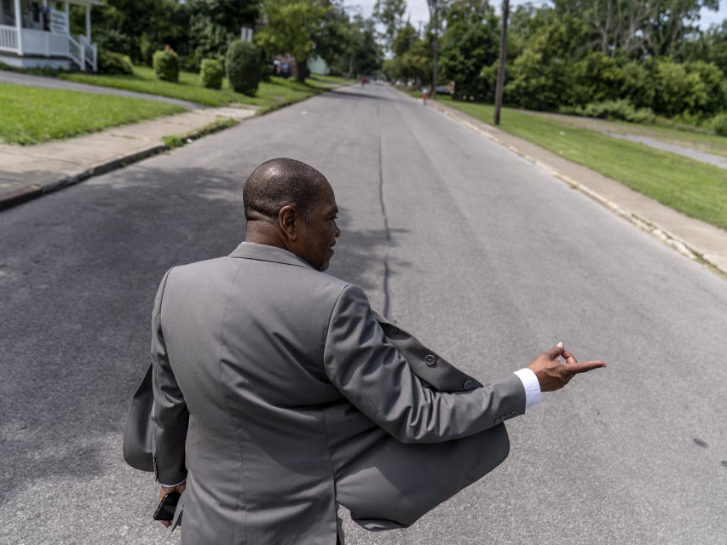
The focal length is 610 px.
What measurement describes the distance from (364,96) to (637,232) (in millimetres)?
40913

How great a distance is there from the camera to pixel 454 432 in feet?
5.45

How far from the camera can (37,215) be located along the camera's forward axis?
288 inches

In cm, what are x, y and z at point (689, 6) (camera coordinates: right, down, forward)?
(3585, -2924, 6566)

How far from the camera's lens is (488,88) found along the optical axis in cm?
6291

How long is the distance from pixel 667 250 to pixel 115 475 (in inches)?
345

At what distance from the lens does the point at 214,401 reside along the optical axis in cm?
168

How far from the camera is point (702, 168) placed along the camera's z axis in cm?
2044

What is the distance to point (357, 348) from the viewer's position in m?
1.55

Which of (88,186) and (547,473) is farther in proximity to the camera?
(88,186)

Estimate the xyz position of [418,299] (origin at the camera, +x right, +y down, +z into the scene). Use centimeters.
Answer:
(54, 26, 592)

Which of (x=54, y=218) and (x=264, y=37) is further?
(x=264, y=37)

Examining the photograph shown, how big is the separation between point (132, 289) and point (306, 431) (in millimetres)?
4192

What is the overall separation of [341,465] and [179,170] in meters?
9.73

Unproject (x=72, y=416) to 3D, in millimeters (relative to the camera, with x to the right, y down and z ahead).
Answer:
(-1672, 830, 3532)

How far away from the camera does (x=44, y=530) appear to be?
8.96 ft

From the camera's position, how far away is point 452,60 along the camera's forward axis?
62.2m

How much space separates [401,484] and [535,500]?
1.86 metres

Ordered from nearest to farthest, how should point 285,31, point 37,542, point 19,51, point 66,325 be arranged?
point 37,542 → point 66,325 → point 19,51 → point 285,31

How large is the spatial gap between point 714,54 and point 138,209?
241ft

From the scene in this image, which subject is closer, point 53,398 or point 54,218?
point 53,398

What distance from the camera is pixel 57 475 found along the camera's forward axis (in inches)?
121

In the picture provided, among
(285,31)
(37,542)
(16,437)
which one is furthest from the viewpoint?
(285,31)
